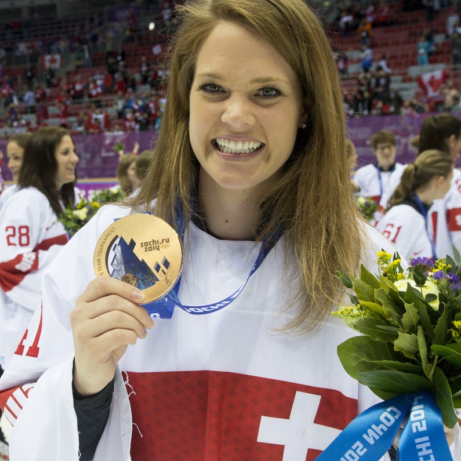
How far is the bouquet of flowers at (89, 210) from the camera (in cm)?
353.3
